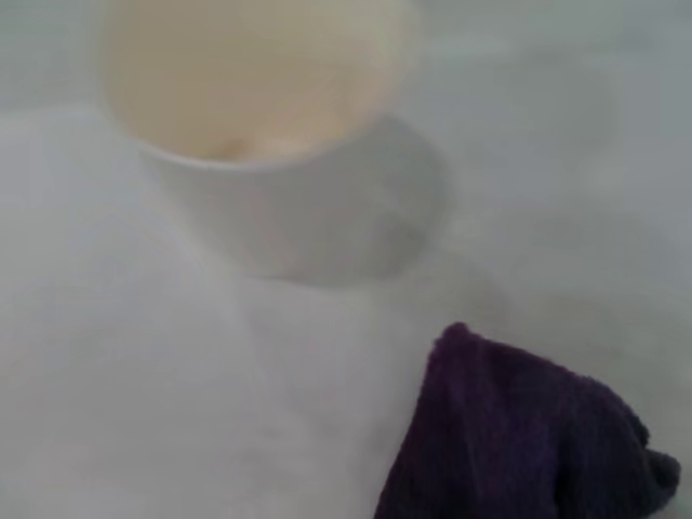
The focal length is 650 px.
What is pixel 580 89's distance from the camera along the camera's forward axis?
10.22 inches

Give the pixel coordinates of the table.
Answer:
(130, 380)

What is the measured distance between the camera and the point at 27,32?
29.0 centimetres

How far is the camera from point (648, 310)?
0.729 feet

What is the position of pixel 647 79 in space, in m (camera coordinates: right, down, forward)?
(0.115, -0.071, 0.260)

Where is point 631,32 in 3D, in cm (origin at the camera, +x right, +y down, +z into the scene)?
(11.3, -9.3, 26.9)

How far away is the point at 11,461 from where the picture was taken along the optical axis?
207 mm

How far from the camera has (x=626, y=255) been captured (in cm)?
23.1

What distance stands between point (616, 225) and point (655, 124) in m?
0.047

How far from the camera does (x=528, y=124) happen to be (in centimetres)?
25.4

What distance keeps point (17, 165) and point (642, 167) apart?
0.235 meters

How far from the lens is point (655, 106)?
255 mm

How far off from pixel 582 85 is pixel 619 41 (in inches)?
1.08

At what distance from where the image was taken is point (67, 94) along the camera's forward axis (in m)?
0.272

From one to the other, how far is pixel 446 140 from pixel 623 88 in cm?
7.3
